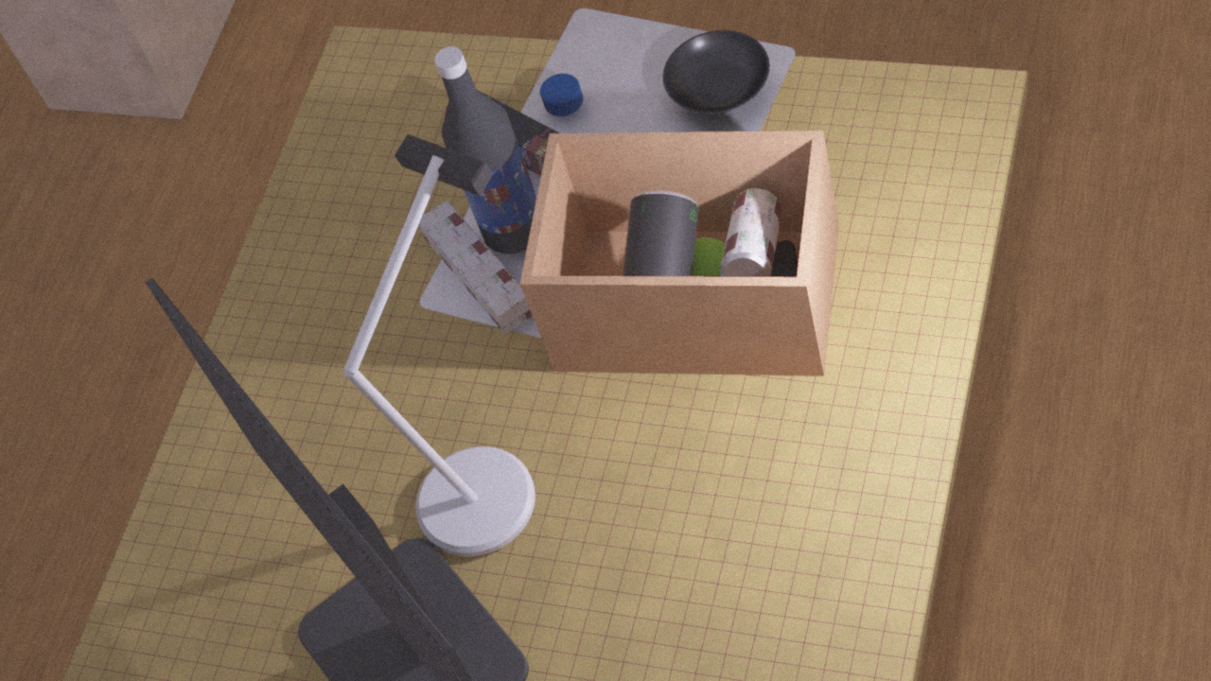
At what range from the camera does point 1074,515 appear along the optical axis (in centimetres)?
306.2

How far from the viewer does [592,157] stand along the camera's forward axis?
2263mm

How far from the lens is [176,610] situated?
2212mm

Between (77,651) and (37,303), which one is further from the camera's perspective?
(37,303)

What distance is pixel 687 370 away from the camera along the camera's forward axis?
2246 mm

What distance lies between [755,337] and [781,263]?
0.505 feet

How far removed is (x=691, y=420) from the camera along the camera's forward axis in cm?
222.0

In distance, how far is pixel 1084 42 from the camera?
139.85 inches

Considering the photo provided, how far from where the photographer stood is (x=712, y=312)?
2.14 metres

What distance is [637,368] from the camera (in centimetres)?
225.8

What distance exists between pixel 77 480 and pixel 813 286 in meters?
1.74

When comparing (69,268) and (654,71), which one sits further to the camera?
(69,268)

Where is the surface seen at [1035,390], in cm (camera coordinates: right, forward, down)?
(66.5, 319.2, 7.7)

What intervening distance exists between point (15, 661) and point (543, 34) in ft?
4.76

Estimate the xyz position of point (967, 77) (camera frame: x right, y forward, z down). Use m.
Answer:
(0.422, 2.407, -0.307)

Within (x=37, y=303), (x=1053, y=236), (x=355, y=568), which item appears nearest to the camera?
(x=355, y=568)

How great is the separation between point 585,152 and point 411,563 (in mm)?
484
